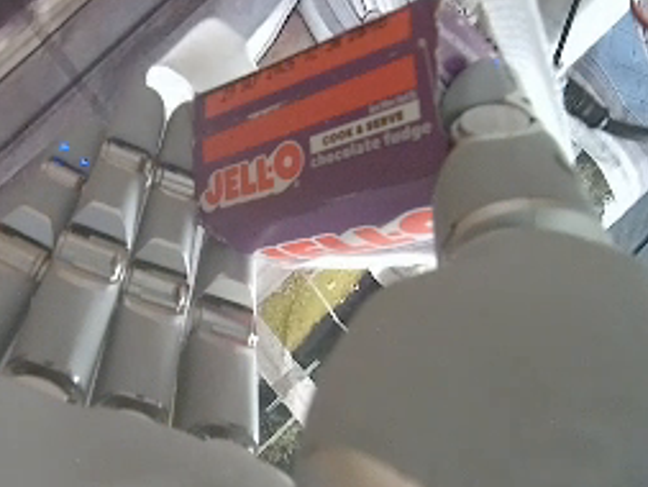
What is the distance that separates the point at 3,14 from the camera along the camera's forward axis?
513mm

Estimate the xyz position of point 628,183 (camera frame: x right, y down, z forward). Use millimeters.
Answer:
(411, -76, 962)

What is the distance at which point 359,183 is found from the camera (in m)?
0.12

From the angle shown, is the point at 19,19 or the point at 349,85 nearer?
the point at 349,85

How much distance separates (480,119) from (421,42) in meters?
0.02

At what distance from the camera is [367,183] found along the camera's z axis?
4.55 inches

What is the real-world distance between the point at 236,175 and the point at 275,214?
1.3 centimetres

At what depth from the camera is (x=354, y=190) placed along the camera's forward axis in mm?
116

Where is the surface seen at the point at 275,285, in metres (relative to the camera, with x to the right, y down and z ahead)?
(-0.065, 0.049, 0.711)

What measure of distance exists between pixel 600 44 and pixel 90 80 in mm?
748

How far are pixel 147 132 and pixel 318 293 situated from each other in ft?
1.97

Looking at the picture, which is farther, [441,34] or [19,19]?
[19,19]

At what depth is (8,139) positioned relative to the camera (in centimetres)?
52.1

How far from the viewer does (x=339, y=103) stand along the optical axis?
12.2cm

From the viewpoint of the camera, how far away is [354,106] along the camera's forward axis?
0.12 meters

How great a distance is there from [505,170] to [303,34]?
635 millimetres

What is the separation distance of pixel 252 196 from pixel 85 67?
50.9 cm

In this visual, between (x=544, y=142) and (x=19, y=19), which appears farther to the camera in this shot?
(x=19, y=19)

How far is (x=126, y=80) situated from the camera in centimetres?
57.1

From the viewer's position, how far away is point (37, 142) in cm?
53.4

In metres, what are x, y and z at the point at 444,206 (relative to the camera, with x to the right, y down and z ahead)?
(0.017, -0.005, 0.099)
